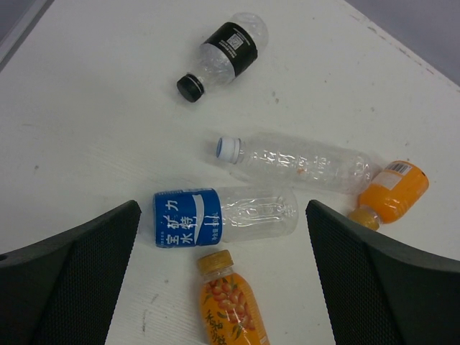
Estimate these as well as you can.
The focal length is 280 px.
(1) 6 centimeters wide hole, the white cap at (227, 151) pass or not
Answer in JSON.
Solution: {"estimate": true}
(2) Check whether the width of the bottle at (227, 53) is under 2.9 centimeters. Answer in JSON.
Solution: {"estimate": false}
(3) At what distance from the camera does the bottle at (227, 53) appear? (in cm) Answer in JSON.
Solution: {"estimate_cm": 33.0}
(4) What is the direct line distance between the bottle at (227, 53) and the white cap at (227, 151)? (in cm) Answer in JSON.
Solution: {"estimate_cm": 11.6}
